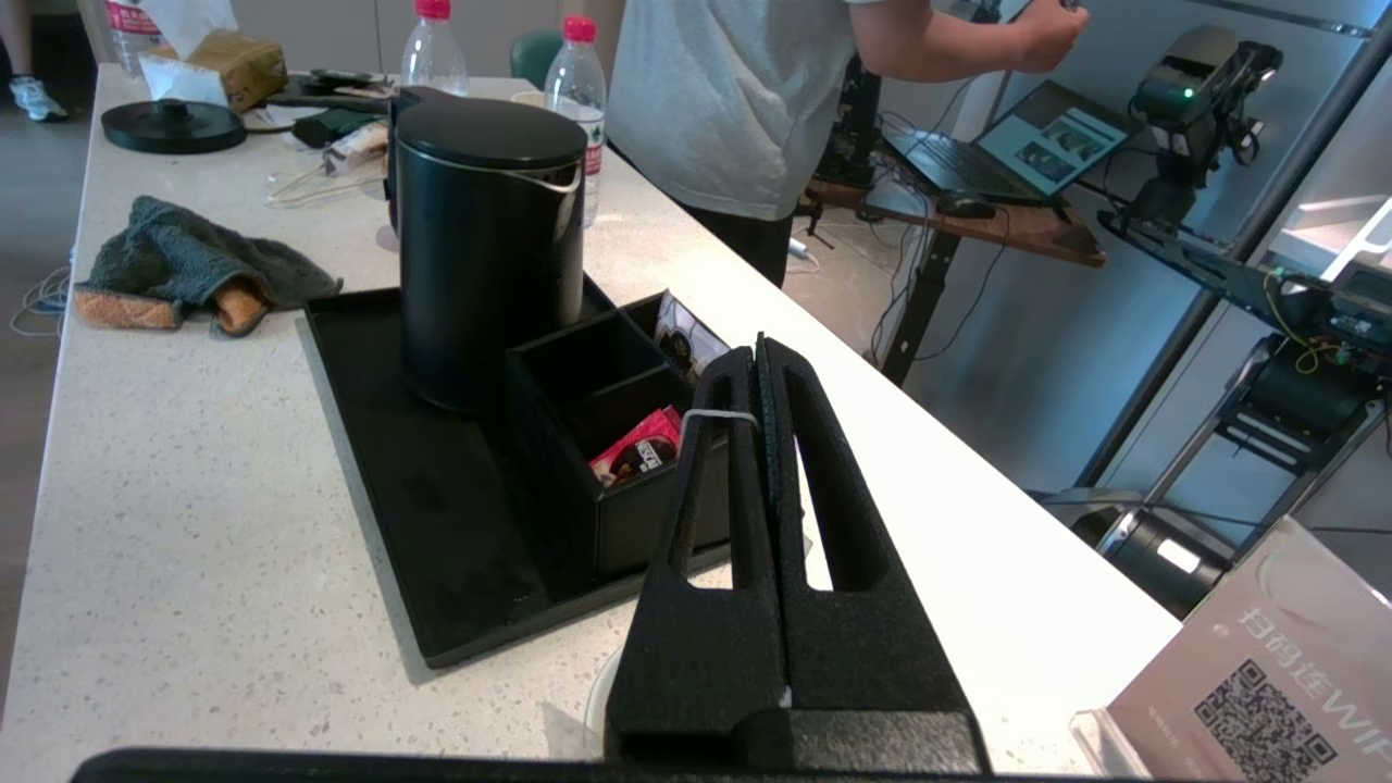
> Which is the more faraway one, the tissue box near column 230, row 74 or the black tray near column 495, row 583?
tissue box
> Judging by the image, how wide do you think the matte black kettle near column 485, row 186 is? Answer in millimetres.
115
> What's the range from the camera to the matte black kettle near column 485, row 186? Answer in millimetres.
410
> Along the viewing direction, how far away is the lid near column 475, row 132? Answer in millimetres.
435
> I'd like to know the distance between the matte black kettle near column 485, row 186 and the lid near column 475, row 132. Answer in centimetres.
5.0
